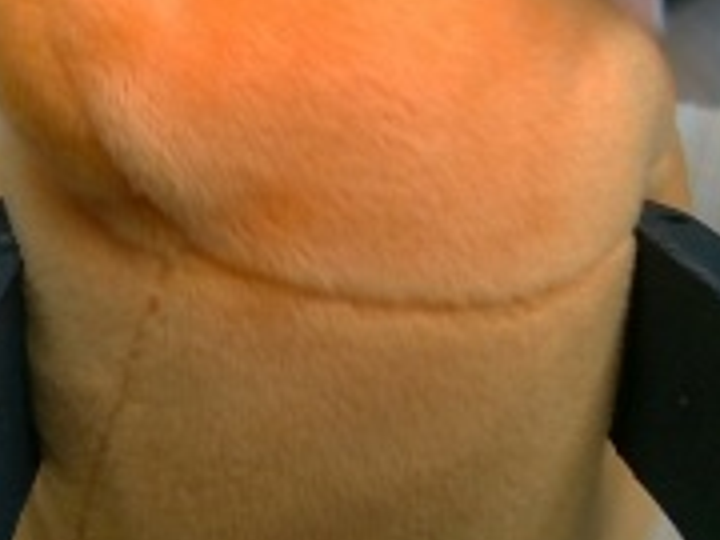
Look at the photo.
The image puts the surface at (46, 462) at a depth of 8.0 cm.
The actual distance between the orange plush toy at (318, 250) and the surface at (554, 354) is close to 2.1 cm.
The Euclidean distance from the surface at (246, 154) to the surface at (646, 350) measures 4.3 cm.
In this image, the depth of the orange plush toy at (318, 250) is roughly 6.7 cm.
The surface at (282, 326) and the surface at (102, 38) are 2.7 cm apart.
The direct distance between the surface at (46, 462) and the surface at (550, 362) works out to 4.6 cm.
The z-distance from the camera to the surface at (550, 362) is 7.3 cm.
